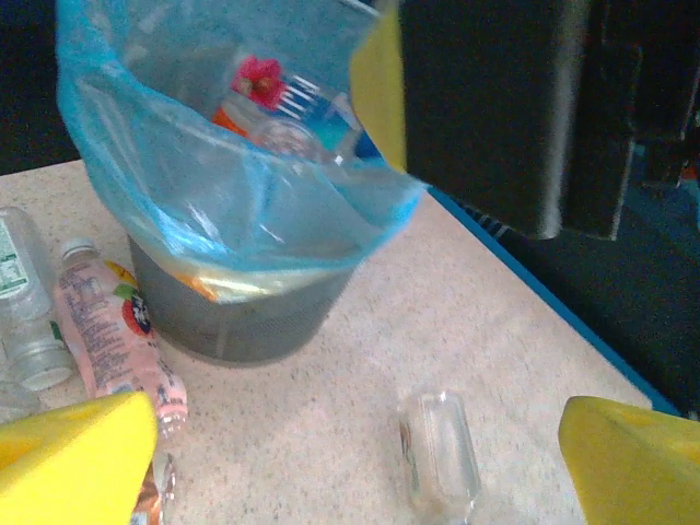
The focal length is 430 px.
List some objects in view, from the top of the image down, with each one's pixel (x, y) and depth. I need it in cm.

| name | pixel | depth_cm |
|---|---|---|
| blue plastic bag | [340, 20] | 38.6 |
| pink plastic bottle | [103, 316] | 35.6 |
| gray trash bin | [260, 330] | 36.8 |
| clear plastic bottle | [36, 352] | 34.6 |
| clear plastic bottle | [442, 476] | 38.0 |

